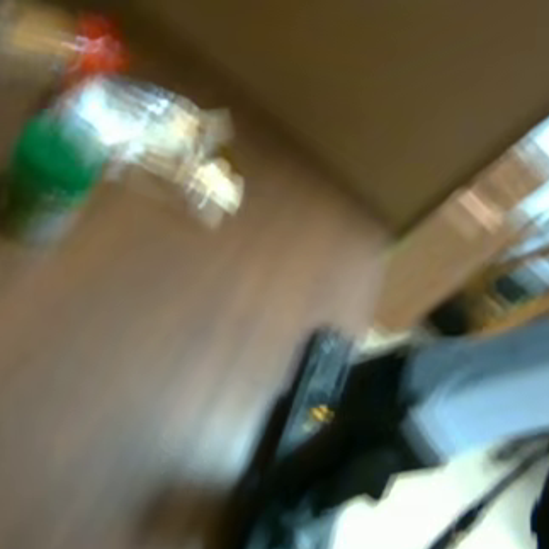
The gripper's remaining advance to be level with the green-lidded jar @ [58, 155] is 0.357 m.
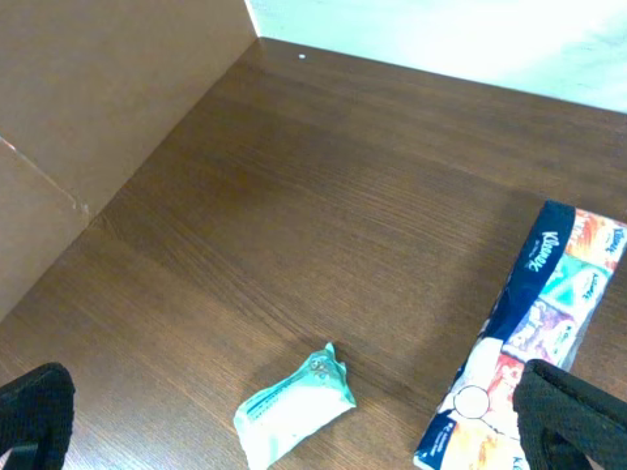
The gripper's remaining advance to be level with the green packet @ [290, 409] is 0.196 m.
